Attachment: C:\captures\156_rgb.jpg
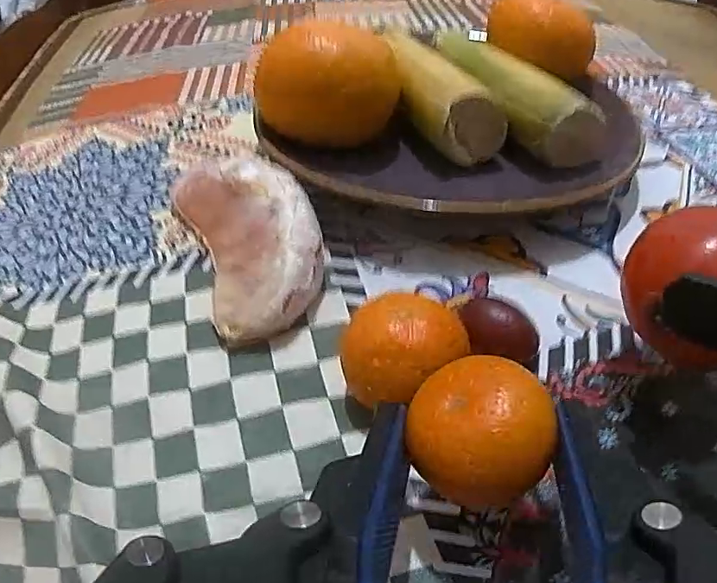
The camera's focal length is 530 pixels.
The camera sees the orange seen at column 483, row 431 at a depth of 4.0 inches.
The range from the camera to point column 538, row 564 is 4.8 inches.
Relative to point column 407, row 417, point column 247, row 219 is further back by 3.4 inches.
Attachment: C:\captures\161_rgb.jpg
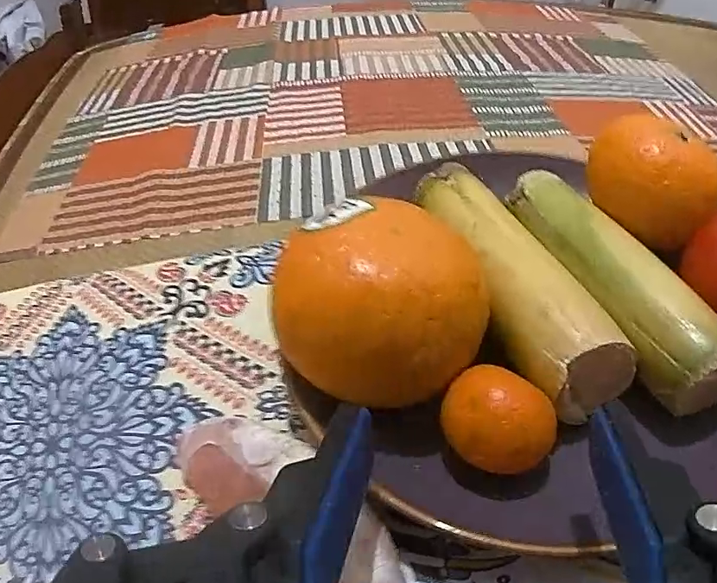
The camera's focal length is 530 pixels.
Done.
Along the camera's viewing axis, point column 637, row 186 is 7.1 inches out.
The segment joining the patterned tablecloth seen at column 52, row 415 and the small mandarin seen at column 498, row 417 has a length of 7.0 inches.
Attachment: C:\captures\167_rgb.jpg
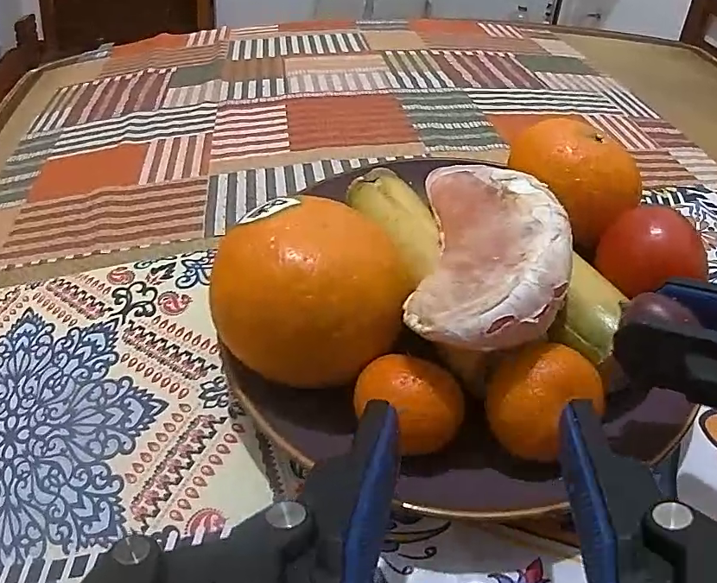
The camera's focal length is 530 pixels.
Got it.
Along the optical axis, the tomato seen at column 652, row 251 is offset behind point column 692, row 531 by 4.3 inches.
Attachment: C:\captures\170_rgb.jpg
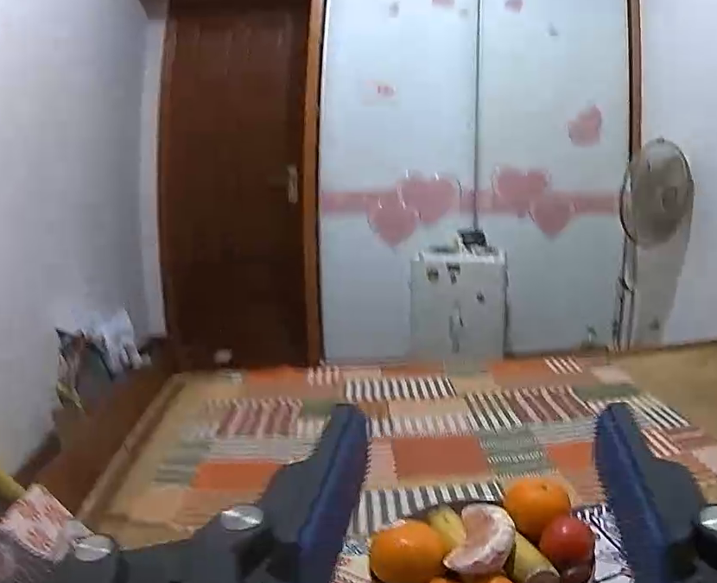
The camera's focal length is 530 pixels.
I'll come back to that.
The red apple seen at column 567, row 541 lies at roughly 14.9 inches from the camera.
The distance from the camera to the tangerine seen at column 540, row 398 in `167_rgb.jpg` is 5.5 inches.
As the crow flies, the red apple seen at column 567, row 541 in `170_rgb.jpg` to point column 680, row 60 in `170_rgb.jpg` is 88.1 inches.
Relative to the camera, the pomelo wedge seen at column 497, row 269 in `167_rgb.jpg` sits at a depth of 5.8 inches.
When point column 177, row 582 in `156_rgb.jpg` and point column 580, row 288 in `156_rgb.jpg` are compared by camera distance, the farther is point column 580, row 288 in `156_rgb.jpg`.
